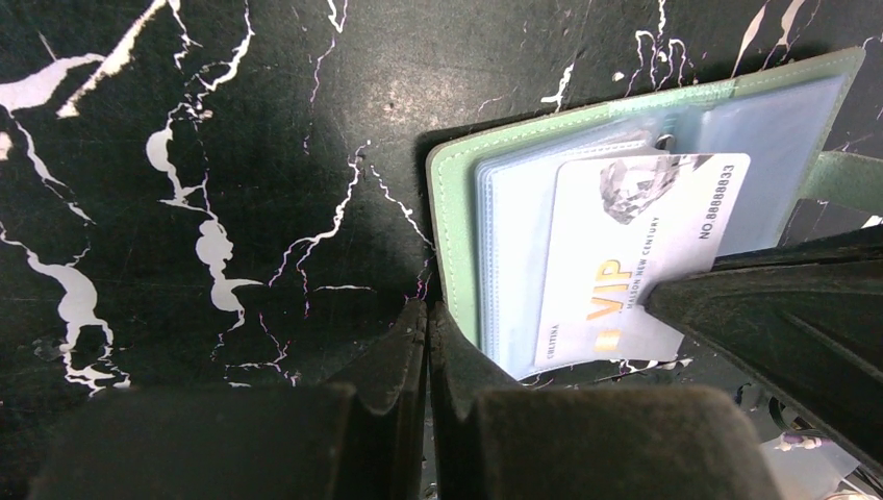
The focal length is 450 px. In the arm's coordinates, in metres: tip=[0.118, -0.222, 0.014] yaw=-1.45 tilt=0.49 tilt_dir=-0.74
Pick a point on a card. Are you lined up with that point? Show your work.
Card: pixel (641, 210)
Going straight down, the gripper lands at: (424, 305)
Offset right in the picture ~ 0.062 m
Offset up in the picture ~ 0.034 m
Picture right, in the arm's axes = (cos(yaw), sin(yaw)) = (cos(-1.45), sin(-1.45)) = (0.121, -0.993)
Picture up, in the arm's axes = (-sin(yaw), cos(yaw)) = (0.993, 0.121)
Move = offset right * picture right + offset up * picture up = 0.062 * (0.121, -0.993) + 0.034 * (0.993, 0.121) = (0.041, -0.057) m
Goal = tip + move = (0.118, -0.222) + (0.041, -0.057) = (0.159, -0.279) m
Distance to move = sqrt(0.041**2 + (-0.057)**2) = 0.070 m
Lined up (within 0.02 m)? 0.070 >= 0.02, so no
